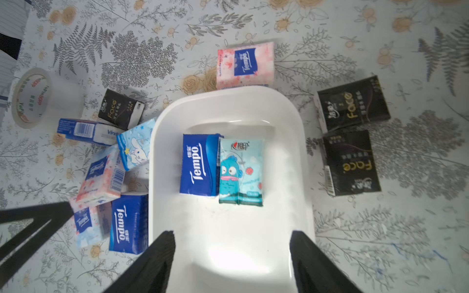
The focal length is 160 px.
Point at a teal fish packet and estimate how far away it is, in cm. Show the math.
Position in the image: (241, 169)
Endpoints: (220, 172), (262, 172)
Size in pixels = 262 - 220 = 42 px
True size: about 4.8 cm
Depth = focal length * true size / size in pixels = 160 * 4.8 / 42 = 18.3 cm
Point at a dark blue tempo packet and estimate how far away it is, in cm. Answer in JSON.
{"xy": [199, 164], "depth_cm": 20.1}
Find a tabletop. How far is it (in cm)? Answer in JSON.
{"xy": [380, 241], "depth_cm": 18.1}
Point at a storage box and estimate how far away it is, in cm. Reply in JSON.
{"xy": [228, 101], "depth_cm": 18.6}
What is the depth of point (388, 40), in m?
0.20
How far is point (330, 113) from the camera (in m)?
0.18
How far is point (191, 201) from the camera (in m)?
0.23
